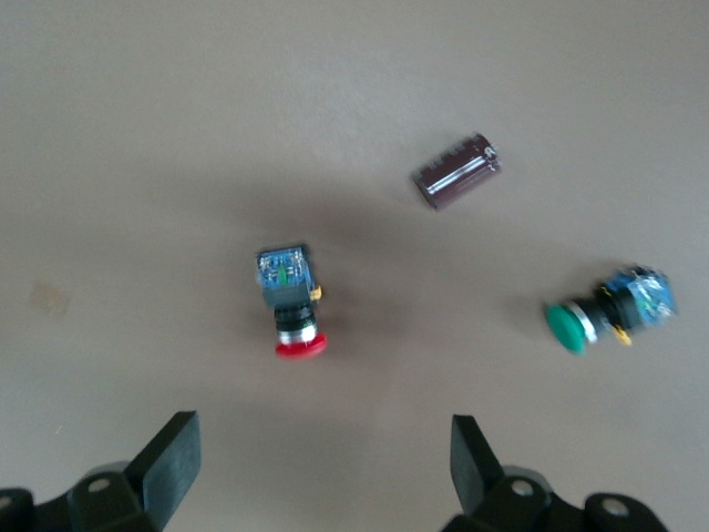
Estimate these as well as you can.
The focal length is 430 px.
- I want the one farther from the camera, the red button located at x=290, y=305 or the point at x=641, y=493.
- The point at x=641, y=493
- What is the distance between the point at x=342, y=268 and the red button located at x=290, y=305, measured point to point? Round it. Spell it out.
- Five centimetres
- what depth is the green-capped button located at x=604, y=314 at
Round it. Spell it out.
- Thirty centimetres
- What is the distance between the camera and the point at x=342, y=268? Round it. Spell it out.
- Thirty-two centimetres
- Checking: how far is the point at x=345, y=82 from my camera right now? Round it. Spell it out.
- Twenty-nine centimetres
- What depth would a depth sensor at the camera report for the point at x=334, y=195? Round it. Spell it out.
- Thirty-one centimetres
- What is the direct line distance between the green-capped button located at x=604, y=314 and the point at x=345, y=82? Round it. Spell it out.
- Twenty-four centimetres
